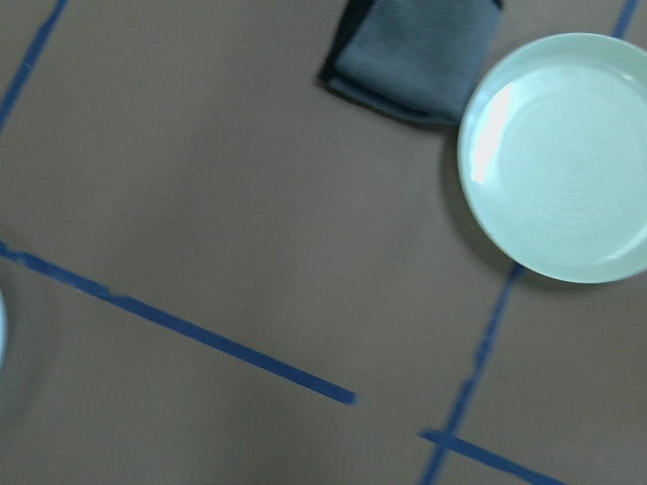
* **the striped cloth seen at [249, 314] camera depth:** Striped cloth not visible.
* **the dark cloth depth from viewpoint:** 337 mm.
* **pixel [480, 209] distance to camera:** 339 mm.
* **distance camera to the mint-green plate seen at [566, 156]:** 354 mm.
